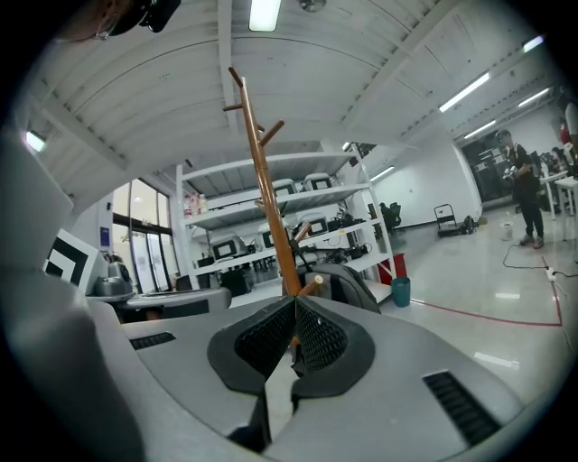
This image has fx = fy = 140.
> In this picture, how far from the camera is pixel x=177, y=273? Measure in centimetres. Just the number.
486.5
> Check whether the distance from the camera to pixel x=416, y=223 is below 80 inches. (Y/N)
N
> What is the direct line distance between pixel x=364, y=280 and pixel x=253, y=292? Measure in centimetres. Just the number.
157.5
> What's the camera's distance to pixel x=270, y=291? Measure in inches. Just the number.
47.9
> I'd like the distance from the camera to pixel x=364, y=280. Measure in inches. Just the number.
72.9
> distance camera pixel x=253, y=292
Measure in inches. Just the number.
48.7
